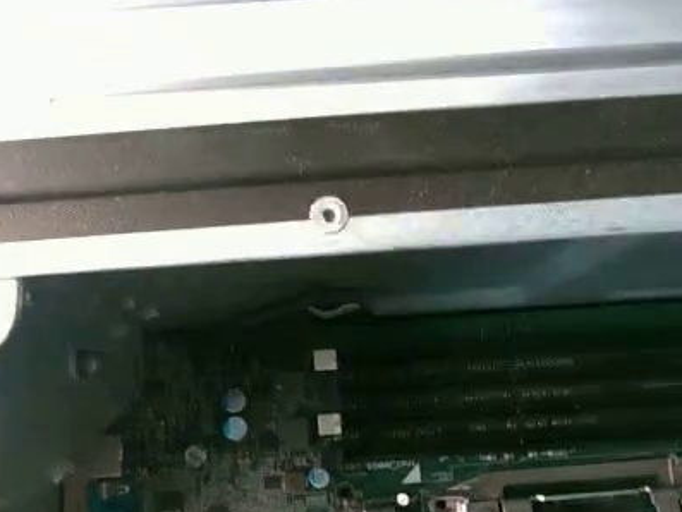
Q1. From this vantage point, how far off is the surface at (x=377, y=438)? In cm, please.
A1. around 22.6 cm

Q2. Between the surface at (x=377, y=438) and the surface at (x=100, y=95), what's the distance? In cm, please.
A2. around 17.6 cm

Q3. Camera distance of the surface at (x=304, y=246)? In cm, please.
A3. around 9.0 cm

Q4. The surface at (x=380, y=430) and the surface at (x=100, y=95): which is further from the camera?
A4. the surface at (x=100, y=95)

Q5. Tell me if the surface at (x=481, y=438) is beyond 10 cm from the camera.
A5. yes

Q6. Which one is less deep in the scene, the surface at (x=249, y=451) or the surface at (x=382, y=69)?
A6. the surface at (x=249, y=451)

